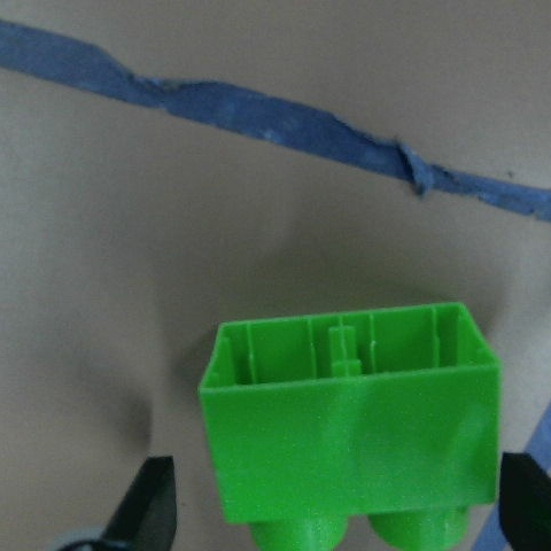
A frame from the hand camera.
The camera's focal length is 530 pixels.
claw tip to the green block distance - 5.7 centimetres.
